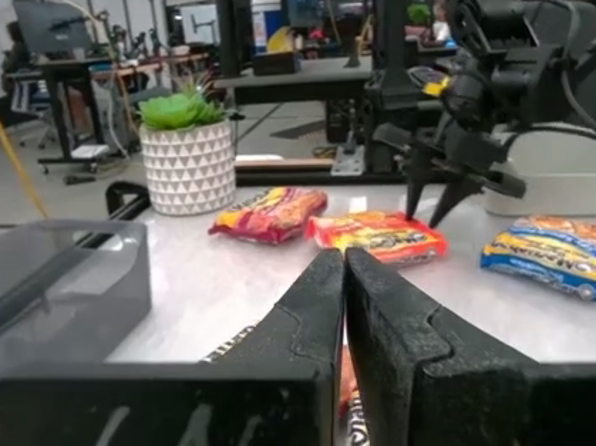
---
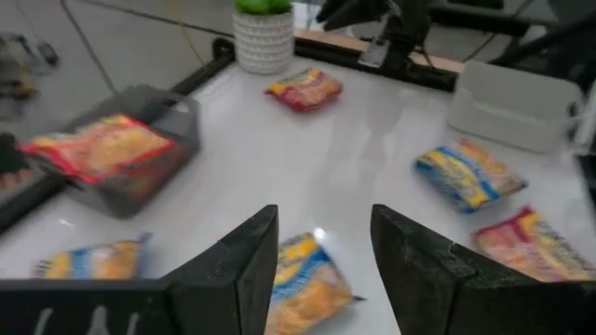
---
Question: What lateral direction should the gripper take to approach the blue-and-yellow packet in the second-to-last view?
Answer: right

